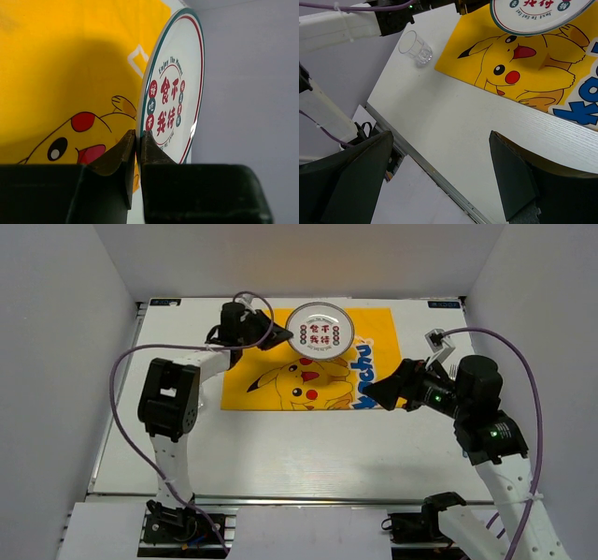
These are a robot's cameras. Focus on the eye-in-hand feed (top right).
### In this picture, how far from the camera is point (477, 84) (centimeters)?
Point (477, 84) sits about 49.1 centimeters away.

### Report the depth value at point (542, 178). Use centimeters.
Around 6.8 centimeters.

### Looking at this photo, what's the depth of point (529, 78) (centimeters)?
I'd say 41.2 centimeters.

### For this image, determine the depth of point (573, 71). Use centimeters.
That's 36.1 centimeters.

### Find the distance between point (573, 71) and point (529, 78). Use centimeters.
8.4 centimeters

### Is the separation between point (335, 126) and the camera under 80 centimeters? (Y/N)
Y

